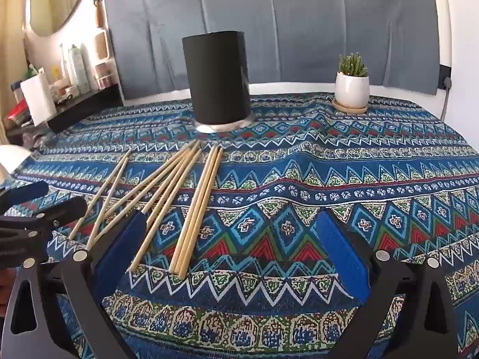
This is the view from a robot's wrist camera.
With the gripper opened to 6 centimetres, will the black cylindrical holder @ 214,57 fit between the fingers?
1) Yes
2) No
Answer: 2)
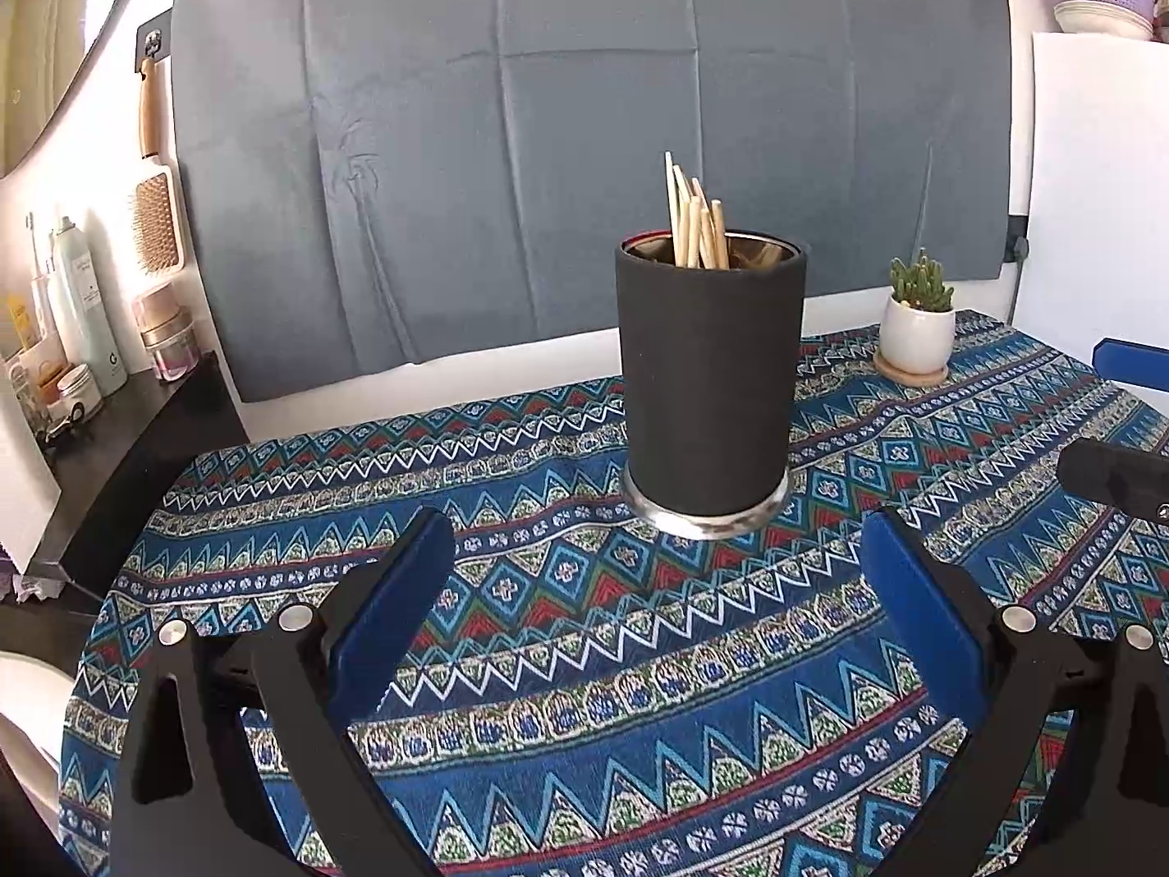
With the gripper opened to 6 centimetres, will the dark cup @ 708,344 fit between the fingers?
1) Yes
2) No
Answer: 2)
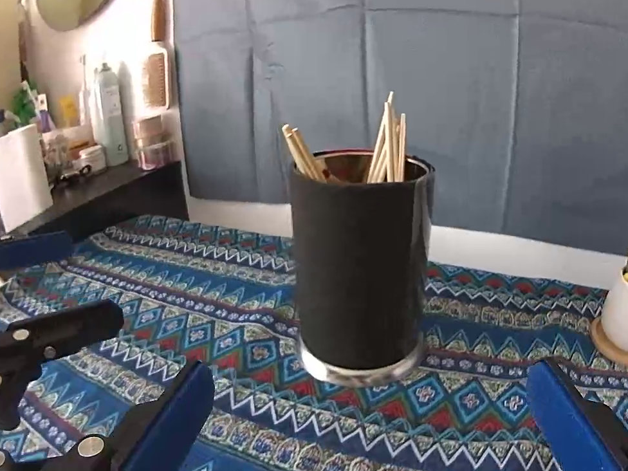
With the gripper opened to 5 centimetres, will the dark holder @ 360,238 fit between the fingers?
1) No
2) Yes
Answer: 1)
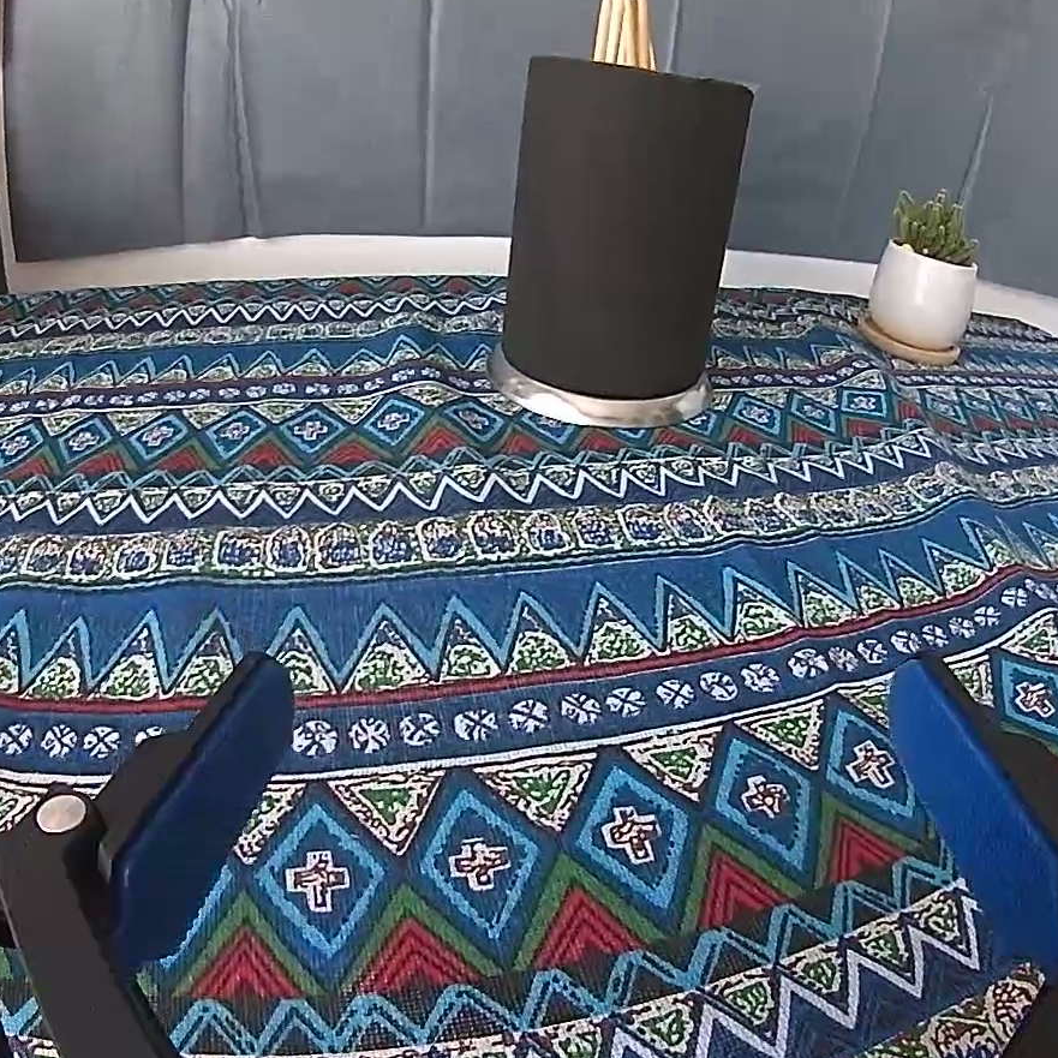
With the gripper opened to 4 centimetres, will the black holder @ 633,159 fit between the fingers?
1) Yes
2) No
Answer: 2)
